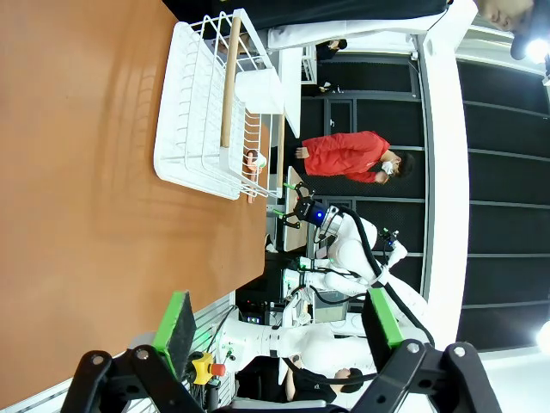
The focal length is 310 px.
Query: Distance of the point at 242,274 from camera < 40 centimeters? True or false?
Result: false
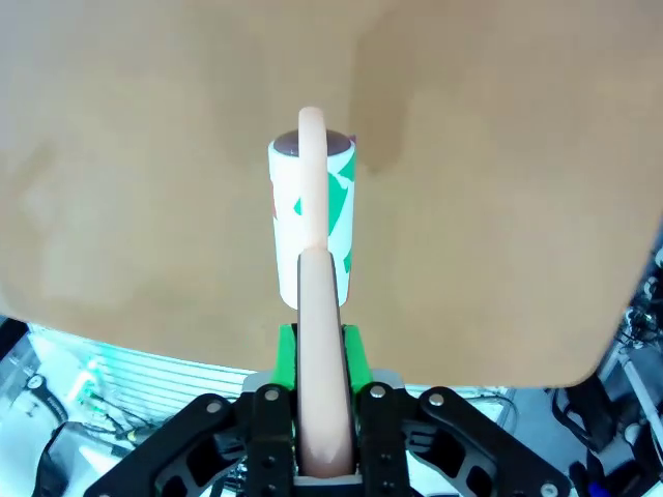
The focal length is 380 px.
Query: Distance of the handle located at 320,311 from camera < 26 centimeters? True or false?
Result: true
